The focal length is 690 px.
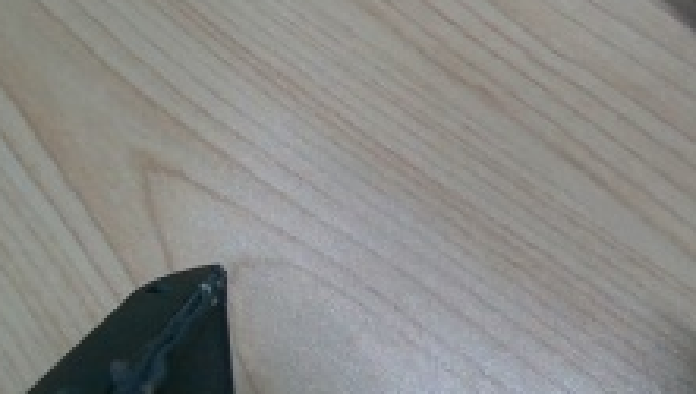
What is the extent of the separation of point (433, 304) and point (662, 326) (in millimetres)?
37

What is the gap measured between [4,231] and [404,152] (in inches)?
2.83

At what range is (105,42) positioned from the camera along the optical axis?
0.499ft

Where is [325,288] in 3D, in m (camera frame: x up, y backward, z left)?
(-0.015, -0.114, 0.003)

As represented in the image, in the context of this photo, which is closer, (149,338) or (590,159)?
(149,338)

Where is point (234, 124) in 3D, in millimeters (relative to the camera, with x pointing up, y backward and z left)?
(14, -136, 21)

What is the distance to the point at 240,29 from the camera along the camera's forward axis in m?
0.151

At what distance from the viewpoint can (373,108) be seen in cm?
13.5

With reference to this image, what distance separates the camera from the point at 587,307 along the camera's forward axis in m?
0.107

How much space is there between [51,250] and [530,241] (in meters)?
0.082

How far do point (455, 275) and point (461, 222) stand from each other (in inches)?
0.42

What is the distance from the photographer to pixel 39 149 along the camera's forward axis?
137 millimetres

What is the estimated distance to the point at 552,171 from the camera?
0.402 feet

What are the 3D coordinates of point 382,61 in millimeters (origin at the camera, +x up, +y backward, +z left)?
(27, -142, -7)

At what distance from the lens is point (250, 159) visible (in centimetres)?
13.1

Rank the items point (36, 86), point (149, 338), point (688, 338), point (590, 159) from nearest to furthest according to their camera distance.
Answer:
1. point (149, 338)
2. point (688, 338)
3. point (590, 159)
4. point (36, 86)

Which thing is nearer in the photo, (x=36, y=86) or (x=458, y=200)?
(x=458, y=200)

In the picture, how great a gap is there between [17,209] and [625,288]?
107mm

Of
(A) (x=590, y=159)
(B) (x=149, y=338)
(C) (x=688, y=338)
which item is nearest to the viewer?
(B) (x=149, y=338)

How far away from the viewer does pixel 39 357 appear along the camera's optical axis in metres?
0.112

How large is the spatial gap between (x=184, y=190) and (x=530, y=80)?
6.9cm

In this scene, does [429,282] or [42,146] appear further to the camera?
[42,146]

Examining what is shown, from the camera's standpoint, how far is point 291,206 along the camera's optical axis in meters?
0.124
